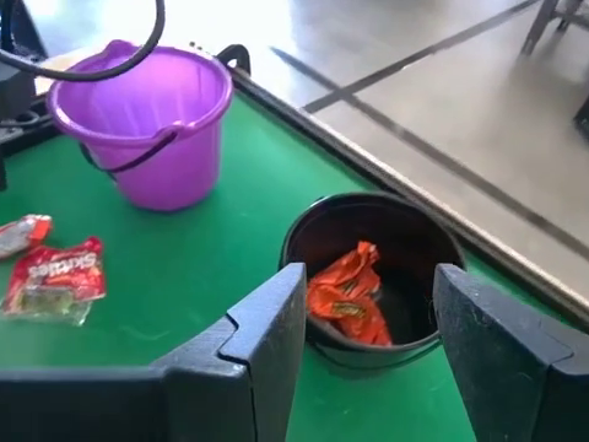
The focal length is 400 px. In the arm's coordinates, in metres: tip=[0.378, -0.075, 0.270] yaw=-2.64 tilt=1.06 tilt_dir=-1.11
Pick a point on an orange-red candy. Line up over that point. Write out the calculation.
Orange-red candy: pixel (347, 301)
Where the gripper would land: below the picture
Error right in the picture ≈ 0.011 m
Error up in the picture ≈ 0.125 m
Picture right, in the arm's axes = (cos(yaw), sin(yaw)) = (cos(-2.64), sin(-2.64)) = (-0.877, -0.481)
Picture up, in the arm's axes = (-sin(yaw), cos(yaw)) = (0.481, -0.877)
Move = error right × picture right + error up × picture up = 0.011 × (-0.877, -0.481) + 0.125 × (0.481, -0.877) = (0.050, -0.115) m
New position = tip + move = (0.378, -0.075) + (0.050, -0.115) = (0.428, -0.190) m
Distance to move = √(0.050² + (-0.115)²) = 0.125 m
Lined up to begin with (within 0.02 m)? 0.125 ≥ 0.02, so no
